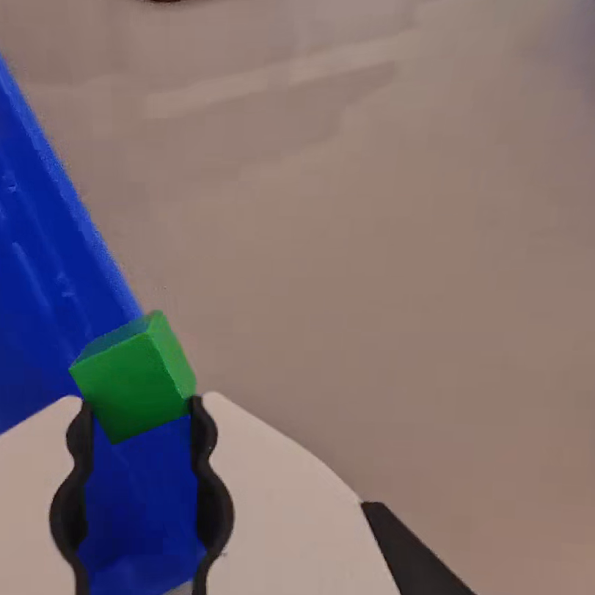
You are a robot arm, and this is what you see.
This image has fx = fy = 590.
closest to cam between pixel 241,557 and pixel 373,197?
Pixel 241,557.
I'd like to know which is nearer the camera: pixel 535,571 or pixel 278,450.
Pixel 278,450.
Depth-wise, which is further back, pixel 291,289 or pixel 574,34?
Pixel 574,34.
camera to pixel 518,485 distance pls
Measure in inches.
12.2 inches.
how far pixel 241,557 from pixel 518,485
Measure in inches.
10.4 inches.
